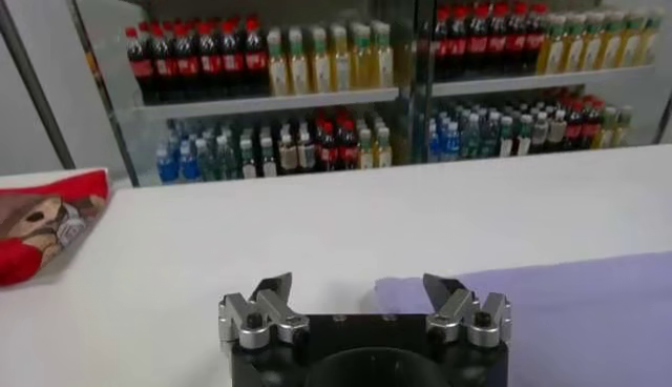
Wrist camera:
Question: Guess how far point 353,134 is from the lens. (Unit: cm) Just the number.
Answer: 127

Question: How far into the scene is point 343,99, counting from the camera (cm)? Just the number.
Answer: 117

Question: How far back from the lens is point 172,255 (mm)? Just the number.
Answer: 334

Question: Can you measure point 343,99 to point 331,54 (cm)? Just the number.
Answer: 15

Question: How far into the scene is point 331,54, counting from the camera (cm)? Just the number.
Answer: 115

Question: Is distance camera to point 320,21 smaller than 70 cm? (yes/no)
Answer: No

